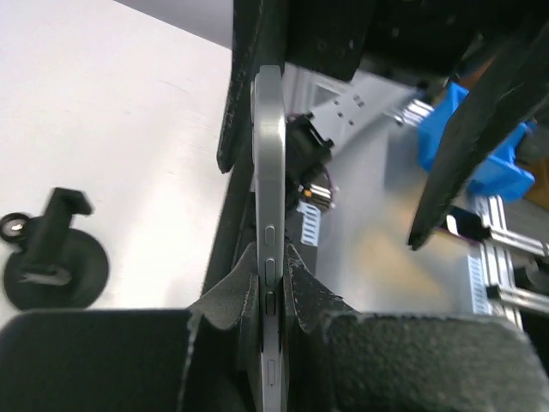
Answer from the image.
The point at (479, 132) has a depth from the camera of 12.5 cm.
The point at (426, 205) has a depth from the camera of 14.4 cm.
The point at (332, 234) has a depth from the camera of 57.7 cm.
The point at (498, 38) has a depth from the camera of 14.0 cm.
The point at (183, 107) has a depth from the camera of 56.4 cm.
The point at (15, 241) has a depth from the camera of 26.0 cm.
